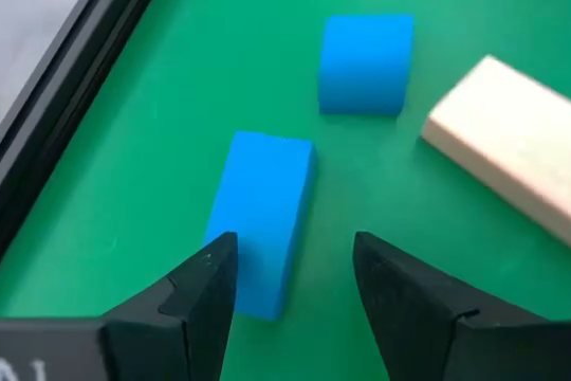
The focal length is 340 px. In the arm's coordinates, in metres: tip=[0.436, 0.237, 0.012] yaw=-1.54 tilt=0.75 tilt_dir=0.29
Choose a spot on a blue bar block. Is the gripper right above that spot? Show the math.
Blue bar block: pixel (263, 218)
Where the gripper would land: (297, 252)
Offset right in the picture ~ -0.010 m
Offset up in the picture ~ 0.011 m
Picture right, in the arm's axes = (cos(yaw), sin(yaw)) = (cos(-1.54), sin(-1.54)) = (0.031, -1.000)
Picture up, in the arm's axes = (-sin(yaw), cos(yaw)) = (1.000, 0.031)
Move = offset right * picture right + offset up * picture up = -0.010 * (0.031, -1.000) + 0.011 * (1.000, 0.031) = (0.011, 0.010) m
Target = tip + move = (0.436, 0.237) + (0.011, 0.010) = (0.447, 0.247) m
Distance to move = sqrt(0.011**2 + 0.010**2) = 0.015 m
Lined up (within 0.02 m)? 0.015 < 0.02, so yes
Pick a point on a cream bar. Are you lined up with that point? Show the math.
Cream bar: pixel (522, 143)
Where the gripper would land: (297, 252)
Offset right in the picture ~ 0.068 m
Offset up in the picture ~ 0.027 m
Picture right, in the arm's axes = (cos(yaw), sin(yaw)) = (cos(-1.54), sin(-1.54)) = (0.031, -1.000)
Picture up, in the arm's axes = (-sin(yaw), cos(yaw)) = (1.000, 0.031)
Move = offset right * picture right + offset up * picture up = 0.068 * (0.031, -1.000) + 0.027 * (1.000, 0.031) = (0.029, -0.067) m
Target = tip + move = (0.436, 0.237) + (0.029, -0.067) = (0.465, 0.170) m
Distance to move = sqrt(0.029**2 + (-0.067)**2) = 0.073 m
Lined up (within 0.02 m)? 0.073 >= 0.02, so no
